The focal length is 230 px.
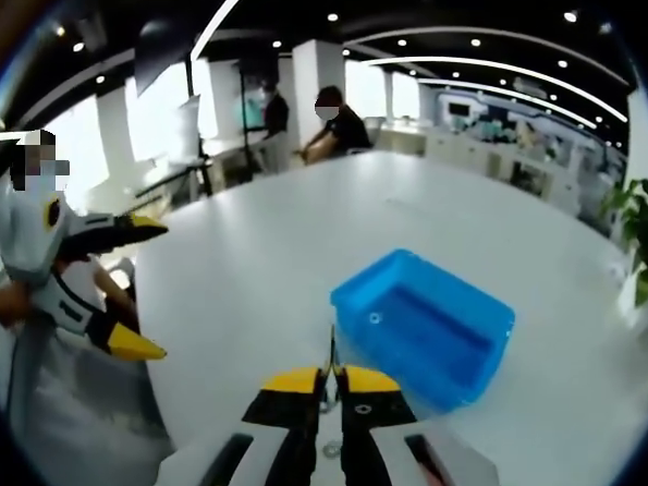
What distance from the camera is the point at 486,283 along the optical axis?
288 millimetres

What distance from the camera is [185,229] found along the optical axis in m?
0.504

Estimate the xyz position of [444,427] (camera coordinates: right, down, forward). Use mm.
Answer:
(109, 167, 138)

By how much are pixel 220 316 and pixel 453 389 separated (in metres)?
0.278

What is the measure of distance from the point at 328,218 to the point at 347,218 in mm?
41

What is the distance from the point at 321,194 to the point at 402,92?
5.757 metres

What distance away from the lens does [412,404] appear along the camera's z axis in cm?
16.5

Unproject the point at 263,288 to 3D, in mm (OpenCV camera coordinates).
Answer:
(-87, 64, 318)

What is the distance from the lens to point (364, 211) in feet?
1.656

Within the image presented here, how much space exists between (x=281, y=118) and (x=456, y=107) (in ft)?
12.836

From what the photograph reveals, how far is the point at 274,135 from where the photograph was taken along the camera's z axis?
7.265ft

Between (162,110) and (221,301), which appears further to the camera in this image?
(162,110)

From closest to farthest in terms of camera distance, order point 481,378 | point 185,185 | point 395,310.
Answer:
point 481,378, point 395,310, point 185,185

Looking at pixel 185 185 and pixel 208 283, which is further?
pixel 185 185

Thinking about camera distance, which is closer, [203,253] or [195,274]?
[195,274]

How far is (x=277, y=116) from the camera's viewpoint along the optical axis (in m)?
2.172

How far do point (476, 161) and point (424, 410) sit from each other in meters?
2.557

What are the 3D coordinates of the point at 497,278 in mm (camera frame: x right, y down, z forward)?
(279, 54, 294)

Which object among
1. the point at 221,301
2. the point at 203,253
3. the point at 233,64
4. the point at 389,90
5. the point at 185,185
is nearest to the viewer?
the point at 221,301

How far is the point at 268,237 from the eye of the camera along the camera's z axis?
440 mm

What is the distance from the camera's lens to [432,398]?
0.520ft

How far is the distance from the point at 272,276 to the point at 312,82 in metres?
3.890

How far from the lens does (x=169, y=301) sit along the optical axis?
0.974 feet
